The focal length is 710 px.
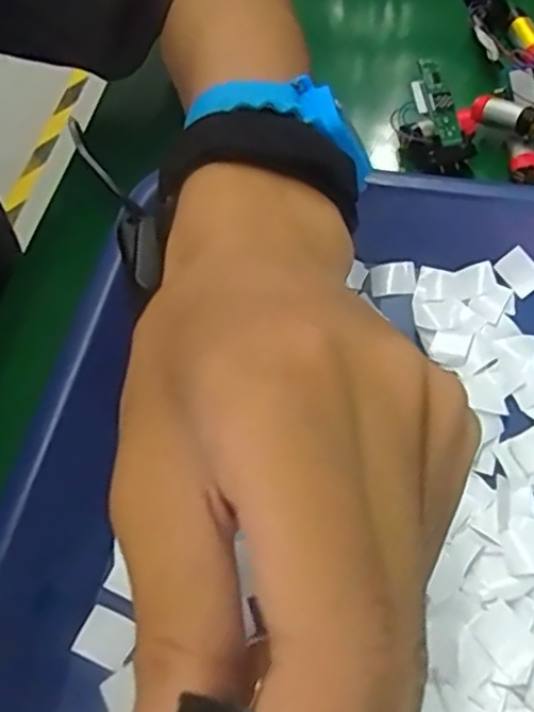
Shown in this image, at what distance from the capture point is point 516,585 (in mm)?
250

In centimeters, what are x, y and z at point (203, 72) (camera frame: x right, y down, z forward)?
(-2.5, -11.9, 29.1)

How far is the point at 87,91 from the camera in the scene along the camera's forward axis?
1.443m

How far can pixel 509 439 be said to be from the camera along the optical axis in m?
0.273

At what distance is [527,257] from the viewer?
0.973ft

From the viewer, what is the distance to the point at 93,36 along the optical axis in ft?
0.960

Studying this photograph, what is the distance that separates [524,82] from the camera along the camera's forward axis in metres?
0.330

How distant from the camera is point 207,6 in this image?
29.1 centimetres

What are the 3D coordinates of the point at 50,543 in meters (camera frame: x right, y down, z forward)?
(-0.071, 0.062, 0.276)

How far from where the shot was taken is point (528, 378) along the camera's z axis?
282 mm

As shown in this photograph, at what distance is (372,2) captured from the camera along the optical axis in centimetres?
49.0

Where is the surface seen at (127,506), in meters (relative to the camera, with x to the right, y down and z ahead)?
(-0.026, 0.028, 0.152)
